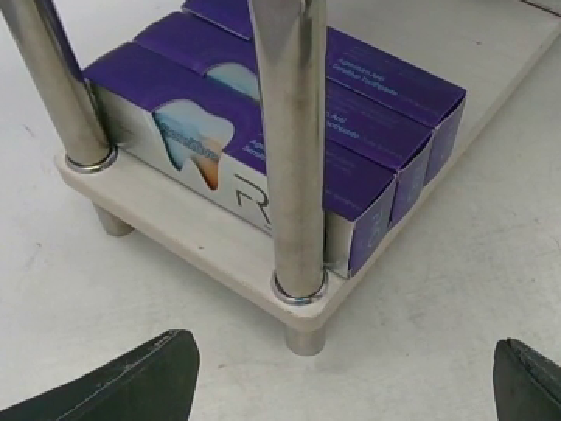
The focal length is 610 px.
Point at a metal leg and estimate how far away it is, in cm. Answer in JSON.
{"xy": [53, 62], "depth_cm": 30.6}
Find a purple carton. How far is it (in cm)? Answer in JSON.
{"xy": [174, 118], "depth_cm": 32.2}
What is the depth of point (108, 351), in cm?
36.8
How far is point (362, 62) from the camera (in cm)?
35.7
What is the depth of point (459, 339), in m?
0.386
